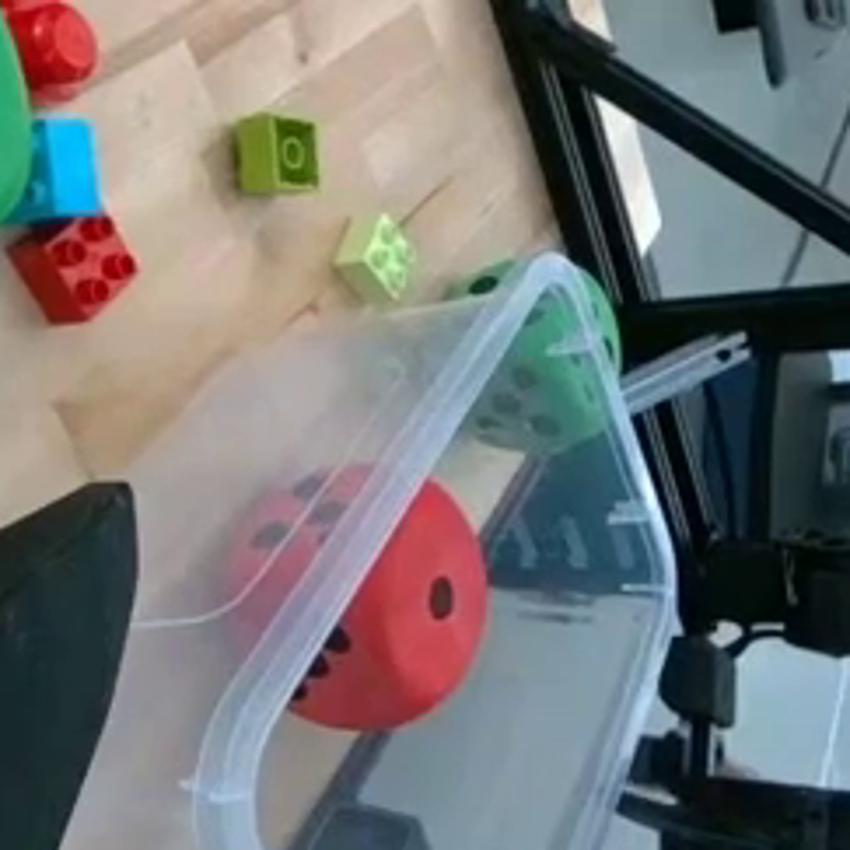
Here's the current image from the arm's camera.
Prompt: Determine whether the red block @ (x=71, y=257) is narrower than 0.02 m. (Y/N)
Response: N

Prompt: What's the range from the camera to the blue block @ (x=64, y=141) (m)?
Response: 0.371 m

